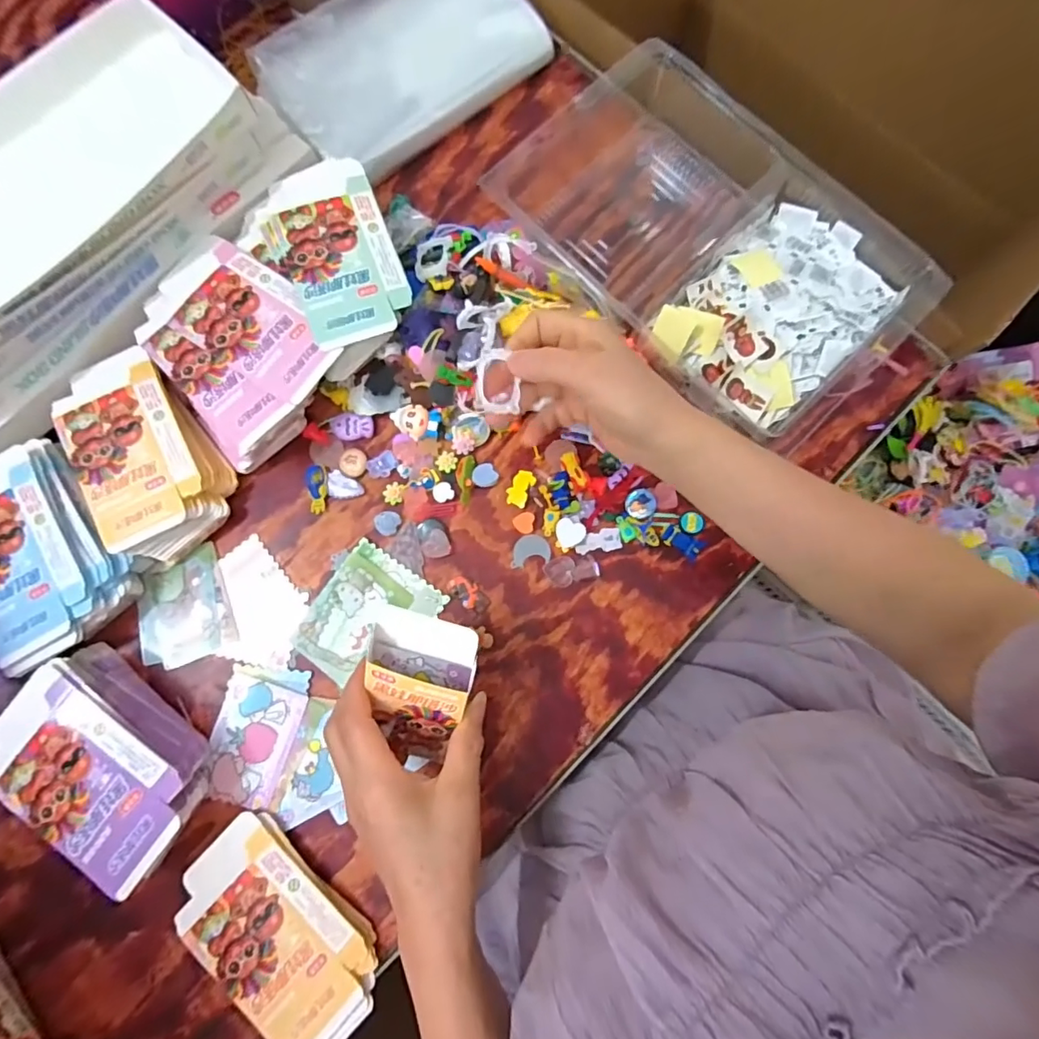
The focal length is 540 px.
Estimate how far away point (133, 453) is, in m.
0.411
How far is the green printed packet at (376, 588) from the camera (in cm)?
42.7
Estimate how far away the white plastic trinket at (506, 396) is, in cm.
36.4
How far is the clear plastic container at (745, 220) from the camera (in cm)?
46.0
